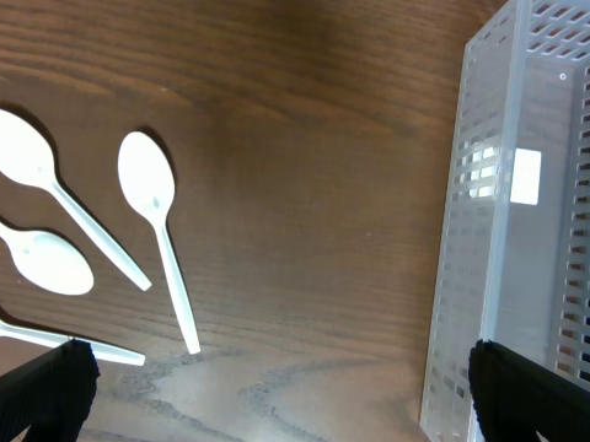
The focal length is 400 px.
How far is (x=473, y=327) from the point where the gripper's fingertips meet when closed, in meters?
0.202

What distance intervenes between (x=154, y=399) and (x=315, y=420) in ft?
0.407

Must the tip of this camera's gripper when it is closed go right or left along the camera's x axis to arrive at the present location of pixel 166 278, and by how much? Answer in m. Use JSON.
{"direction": "left", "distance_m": 0.092}

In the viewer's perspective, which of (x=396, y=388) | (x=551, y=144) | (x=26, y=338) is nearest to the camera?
(x=26, y=338)

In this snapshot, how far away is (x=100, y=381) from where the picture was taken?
28.7cm

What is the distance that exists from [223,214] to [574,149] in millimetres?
297

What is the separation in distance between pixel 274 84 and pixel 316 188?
0.289 feet

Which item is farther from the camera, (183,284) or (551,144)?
(551,144)

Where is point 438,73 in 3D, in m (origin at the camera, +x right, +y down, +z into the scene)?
(0.118, -0.122, 0.333)

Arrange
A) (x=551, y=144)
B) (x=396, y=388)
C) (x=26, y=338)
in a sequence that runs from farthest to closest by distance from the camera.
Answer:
1. (x=551, y=144)
2. (x=396, y=388)
3. (x=26, y=338)

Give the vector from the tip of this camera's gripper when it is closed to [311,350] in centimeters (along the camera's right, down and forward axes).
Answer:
(1.8, 6.7, 21.6)

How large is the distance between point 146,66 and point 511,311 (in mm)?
351

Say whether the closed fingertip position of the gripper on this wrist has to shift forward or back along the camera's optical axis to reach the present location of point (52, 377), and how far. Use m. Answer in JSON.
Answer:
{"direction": "back", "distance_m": 0.017}

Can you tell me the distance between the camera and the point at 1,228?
278mm

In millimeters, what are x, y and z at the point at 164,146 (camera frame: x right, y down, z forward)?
(-99, -56, 298)

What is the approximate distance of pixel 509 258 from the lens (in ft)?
1.101

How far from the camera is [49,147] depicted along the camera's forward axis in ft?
0.926

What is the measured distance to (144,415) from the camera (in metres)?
0.291

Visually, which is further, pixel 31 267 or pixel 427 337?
pixel 427 337

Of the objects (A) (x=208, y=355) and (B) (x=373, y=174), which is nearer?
(A) (x=208, y=355)

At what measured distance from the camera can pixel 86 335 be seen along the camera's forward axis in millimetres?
286

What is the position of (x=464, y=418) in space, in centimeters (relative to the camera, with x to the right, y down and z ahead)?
(11.0, 12.9, 26.3)

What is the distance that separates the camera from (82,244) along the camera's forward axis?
0.287 meters

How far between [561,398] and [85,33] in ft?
1.137

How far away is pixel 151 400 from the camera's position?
0.292 metres

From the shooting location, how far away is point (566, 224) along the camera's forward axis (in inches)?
13.37

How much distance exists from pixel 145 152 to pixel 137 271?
0.089 metres
